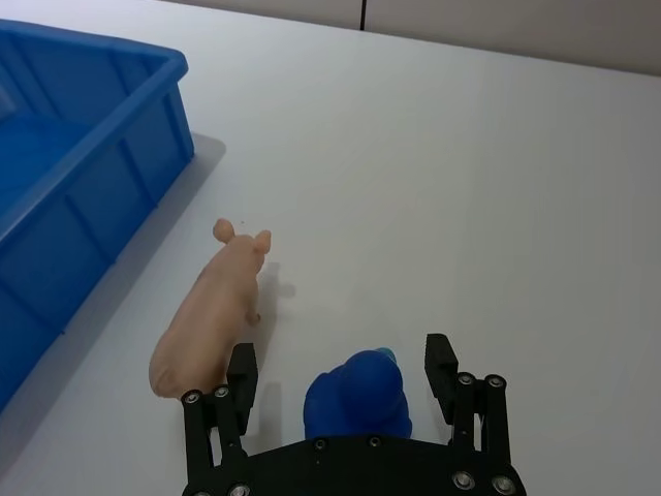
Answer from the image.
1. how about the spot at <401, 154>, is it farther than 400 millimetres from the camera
no
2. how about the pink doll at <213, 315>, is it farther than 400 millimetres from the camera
no
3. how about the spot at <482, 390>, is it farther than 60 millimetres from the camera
yes
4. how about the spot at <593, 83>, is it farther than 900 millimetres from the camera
no
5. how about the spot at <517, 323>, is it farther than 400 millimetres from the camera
no
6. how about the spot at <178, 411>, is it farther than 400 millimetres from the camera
no
